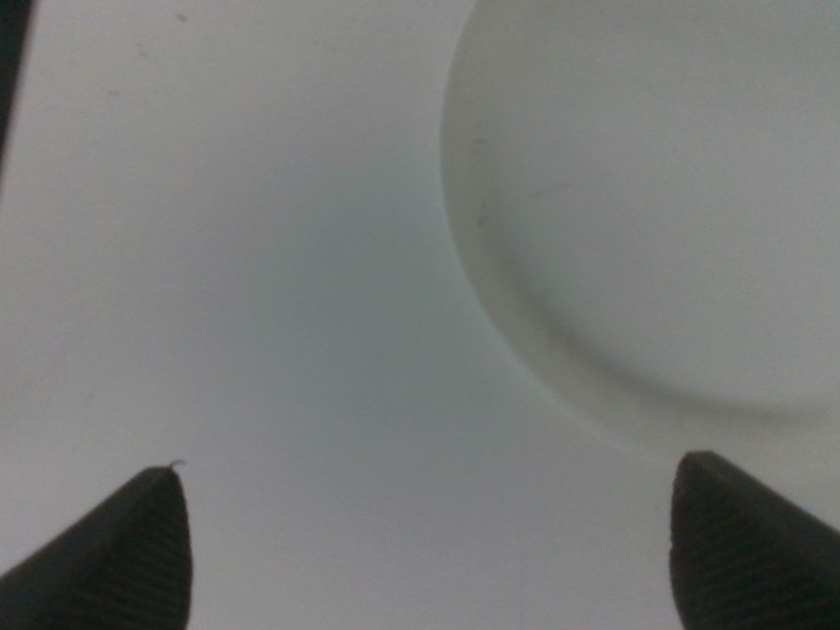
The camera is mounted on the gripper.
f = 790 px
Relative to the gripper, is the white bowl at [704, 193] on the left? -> No
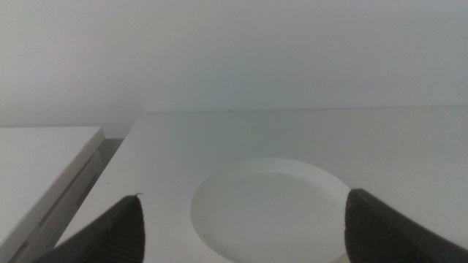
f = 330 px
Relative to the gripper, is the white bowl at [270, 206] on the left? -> No
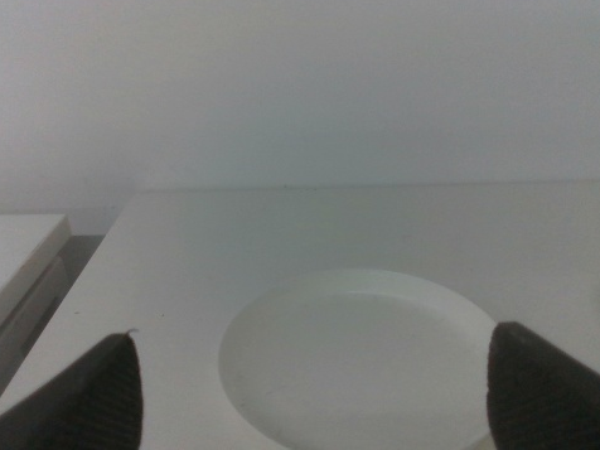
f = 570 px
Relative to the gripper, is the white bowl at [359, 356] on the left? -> No
